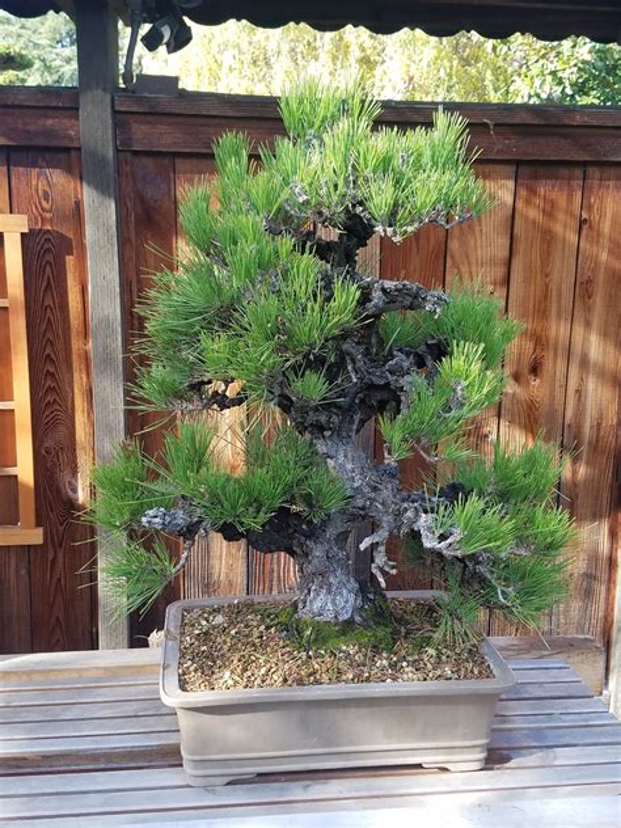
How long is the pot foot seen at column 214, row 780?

Approx. 0.11 metres

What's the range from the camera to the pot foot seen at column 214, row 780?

Approx. 1.84 metres

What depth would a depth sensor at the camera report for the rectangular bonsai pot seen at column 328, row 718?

Approx. 1.84 metres

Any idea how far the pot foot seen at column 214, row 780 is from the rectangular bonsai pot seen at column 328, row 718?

Approx. 0.20 metres

